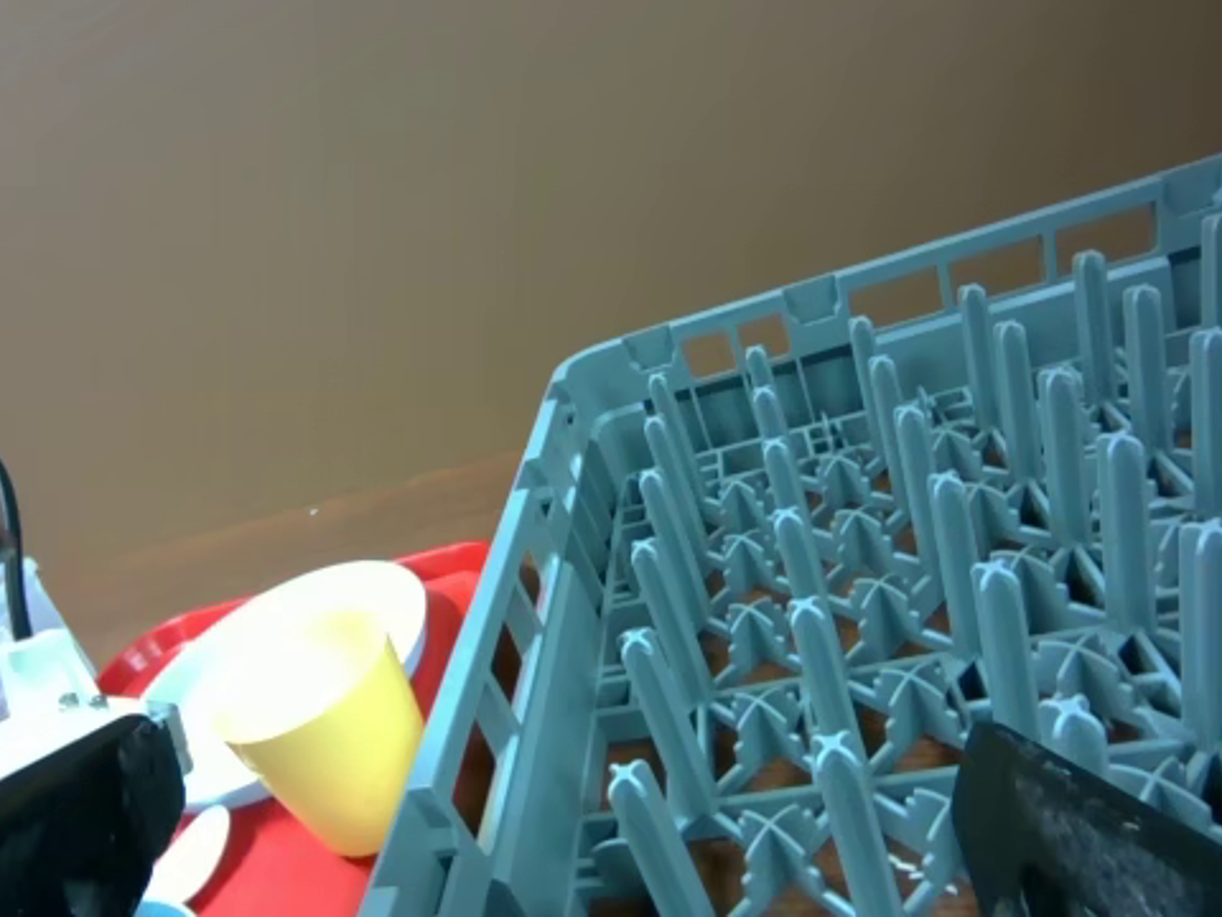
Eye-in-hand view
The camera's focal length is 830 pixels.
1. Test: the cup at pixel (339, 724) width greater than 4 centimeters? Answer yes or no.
yes
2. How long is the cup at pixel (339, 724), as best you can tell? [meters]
It measures roughly 0.101 meters.
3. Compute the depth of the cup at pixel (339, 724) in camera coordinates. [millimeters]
I'd estimate 301 millimeters.
